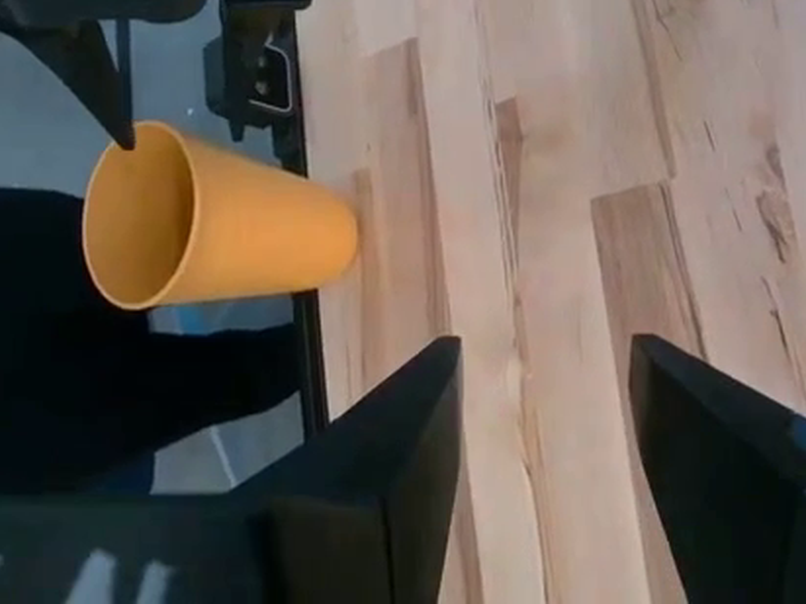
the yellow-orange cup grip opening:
72 mm
